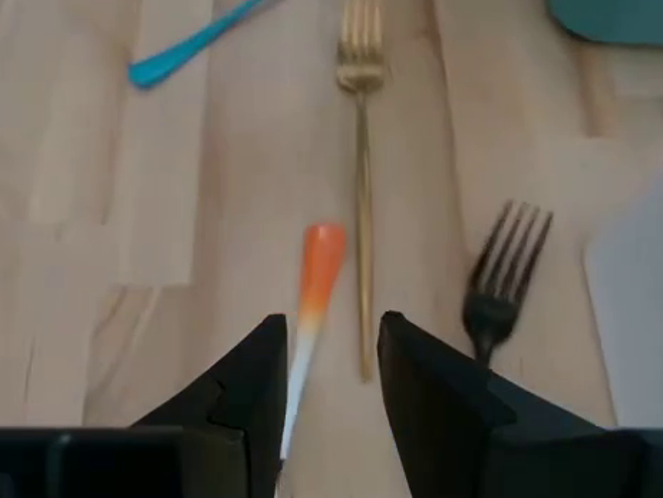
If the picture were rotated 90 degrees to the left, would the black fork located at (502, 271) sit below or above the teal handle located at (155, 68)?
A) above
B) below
A
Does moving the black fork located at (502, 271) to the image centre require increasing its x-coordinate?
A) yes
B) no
B
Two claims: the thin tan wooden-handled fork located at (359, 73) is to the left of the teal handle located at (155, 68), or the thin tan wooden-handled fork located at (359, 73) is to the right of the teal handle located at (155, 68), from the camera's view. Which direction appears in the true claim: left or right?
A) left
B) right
B
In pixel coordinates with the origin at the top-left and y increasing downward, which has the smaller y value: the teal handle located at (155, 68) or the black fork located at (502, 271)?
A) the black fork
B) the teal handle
B
